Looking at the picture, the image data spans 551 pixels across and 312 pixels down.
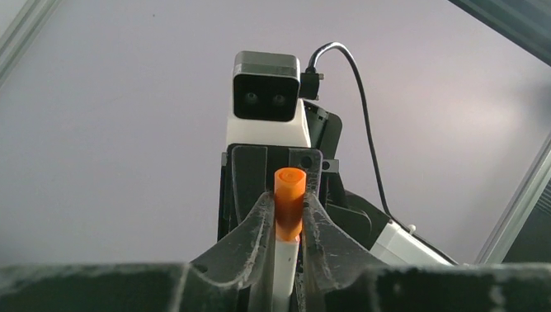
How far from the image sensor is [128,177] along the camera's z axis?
72.0 centimetres

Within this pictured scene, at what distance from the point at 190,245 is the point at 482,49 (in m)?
0.733

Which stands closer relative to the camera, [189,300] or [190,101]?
[189,300]

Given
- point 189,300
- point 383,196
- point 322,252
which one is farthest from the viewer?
point 383,196

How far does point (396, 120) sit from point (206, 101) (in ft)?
1.285

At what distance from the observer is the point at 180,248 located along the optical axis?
713mm

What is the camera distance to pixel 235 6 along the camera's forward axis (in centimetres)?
73.4

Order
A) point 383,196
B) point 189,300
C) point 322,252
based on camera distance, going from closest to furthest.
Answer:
point 189,300
point 322,252
point 383,196

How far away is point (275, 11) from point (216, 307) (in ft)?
2.482

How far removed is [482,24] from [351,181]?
439 mm

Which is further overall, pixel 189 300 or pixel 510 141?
pixel 510 141

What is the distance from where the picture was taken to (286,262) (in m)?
0.161

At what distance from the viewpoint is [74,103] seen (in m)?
0.725

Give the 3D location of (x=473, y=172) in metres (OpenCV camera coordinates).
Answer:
(0.415, 0.034, 0.720)

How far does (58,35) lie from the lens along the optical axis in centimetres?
73.1

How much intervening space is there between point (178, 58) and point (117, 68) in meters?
0.123

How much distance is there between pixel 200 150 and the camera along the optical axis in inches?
28.49

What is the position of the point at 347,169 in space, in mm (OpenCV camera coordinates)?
(149, 28, 722)

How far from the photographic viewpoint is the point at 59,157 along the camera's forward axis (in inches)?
28.34

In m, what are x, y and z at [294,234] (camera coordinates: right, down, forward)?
(0.008, 0.033, 0.147)

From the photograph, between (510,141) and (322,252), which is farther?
(510,141)

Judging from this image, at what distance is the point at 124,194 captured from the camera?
0.718 meters

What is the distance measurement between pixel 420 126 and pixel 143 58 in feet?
1.920
